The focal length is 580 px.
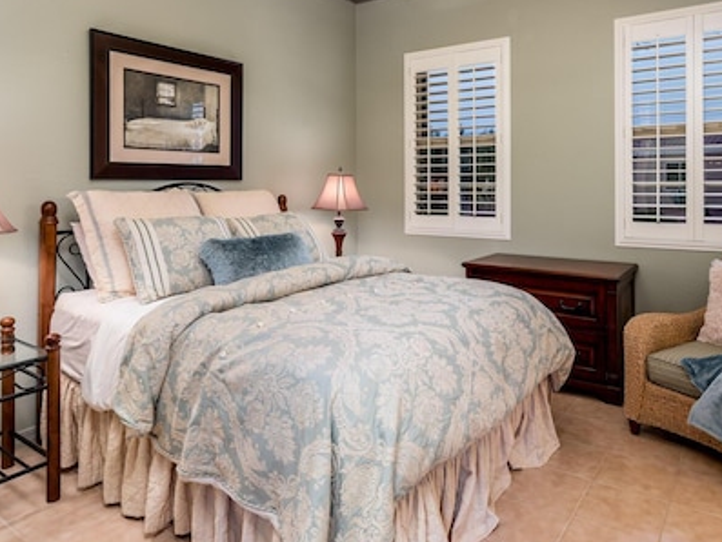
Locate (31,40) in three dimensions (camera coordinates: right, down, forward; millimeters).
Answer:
(-1634, -1149, 2950)

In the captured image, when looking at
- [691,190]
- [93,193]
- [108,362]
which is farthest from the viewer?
[691,190]

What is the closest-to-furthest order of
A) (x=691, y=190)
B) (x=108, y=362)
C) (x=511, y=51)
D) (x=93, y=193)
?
(x=108, y=362), (x=93, y=193), (x=691, y=190), (x=511, y=51)

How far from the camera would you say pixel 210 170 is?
3.88 m

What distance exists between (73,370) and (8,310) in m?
0.58

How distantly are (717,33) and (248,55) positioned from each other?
3.05 m

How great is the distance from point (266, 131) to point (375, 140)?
1.10 metres

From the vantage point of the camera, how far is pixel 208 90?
12.5 ft

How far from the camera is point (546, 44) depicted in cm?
406

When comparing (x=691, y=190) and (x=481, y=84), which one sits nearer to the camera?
(x=691, y=190)

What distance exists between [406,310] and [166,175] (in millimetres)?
1997

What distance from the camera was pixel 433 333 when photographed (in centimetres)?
209

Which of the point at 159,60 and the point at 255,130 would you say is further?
the point at 255,130

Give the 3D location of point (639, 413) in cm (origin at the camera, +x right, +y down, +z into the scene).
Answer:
(145, 74, 300)

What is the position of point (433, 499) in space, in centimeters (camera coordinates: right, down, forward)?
(24, 75, 194)

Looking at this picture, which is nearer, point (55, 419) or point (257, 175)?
point (55, 419)

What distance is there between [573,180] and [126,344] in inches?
122

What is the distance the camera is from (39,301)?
3.05 meters

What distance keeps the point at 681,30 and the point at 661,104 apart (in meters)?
0.46

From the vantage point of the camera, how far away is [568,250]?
13.5 feet

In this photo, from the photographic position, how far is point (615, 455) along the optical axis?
2870 millimetres

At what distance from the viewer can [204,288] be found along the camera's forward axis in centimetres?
272

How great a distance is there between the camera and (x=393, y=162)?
16.3 feet
